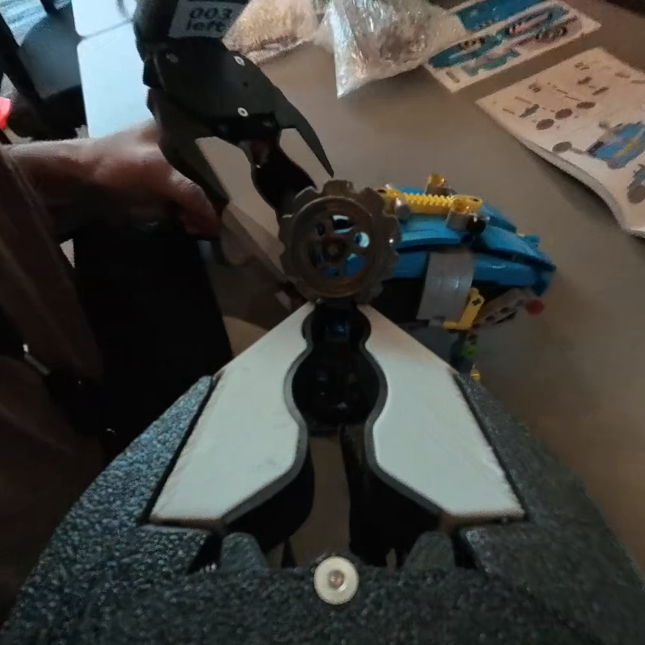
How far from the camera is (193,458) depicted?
0.074 meters

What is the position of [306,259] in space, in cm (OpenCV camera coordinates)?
(-0.4, -2.0, 12.1)

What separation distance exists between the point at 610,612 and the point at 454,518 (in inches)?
0.89

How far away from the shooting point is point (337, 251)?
12.1cm

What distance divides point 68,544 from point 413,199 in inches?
6.78

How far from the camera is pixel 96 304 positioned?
296 millimetres

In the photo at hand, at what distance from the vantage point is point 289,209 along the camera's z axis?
0.844 ft

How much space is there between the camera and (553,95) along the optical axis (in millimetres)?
338

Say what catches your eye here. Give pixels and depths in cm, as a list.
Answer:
- model (465, 251): 17.1 cm
- grey toothed wheel (337, 239): 11.9 cm

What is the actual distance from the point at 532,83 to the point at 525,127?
0.065 m

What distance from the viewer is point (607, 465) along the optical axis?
0.195 meters

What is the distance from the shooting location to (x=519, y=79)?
0.361 meters

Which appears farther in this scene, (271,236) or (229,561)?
(271,236)

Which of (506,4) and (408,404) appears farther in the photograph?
(506,4)

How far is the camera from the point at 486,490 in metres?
0.064

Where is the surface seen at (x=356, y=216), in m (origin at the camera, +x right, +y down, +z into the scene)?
(0.011, -0.032, 0.114)

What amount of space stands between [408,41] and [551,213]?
22.0cm

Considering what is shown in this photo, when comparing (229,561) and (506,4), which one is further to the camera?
(506,4)
